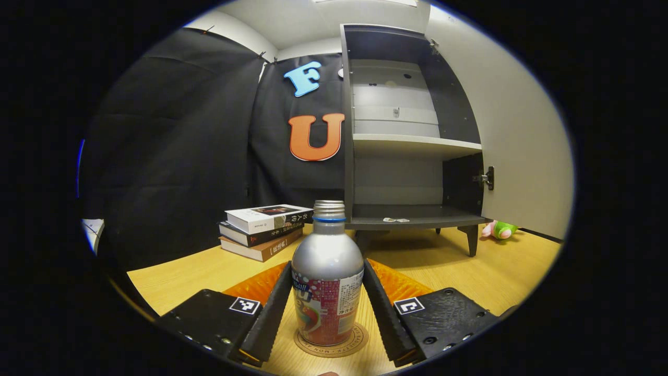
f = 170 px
the bottle seen at x=327, y=282 depth from viewpoint: 9 centimetres
nearer item, the point at x=437, y=179 vs the point at x=421, y=222: the point at x=421, y=222
the point at x=446, y=176 depth: 49 centimetres
